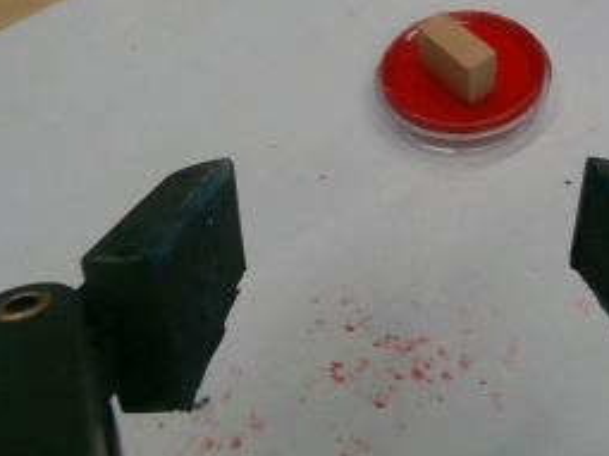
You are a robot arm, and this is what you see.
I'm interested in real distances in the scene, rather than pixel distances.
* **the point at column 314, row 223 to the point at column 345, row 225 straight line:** 1.4 centimetres
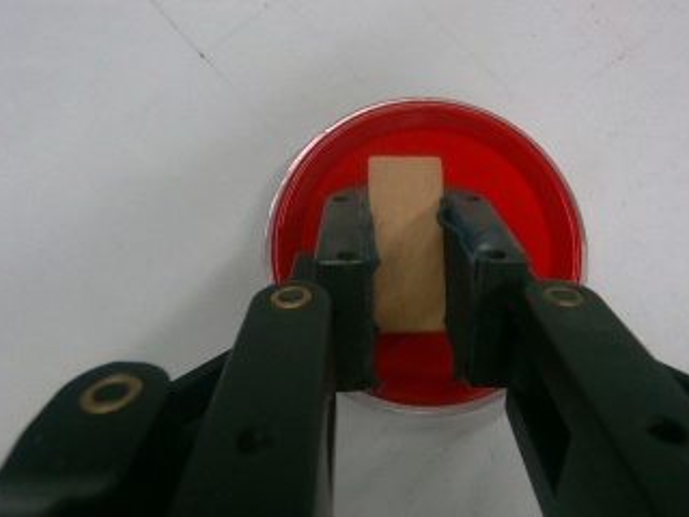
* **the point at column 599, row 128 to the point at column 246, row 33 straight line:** 10.8 centimetres
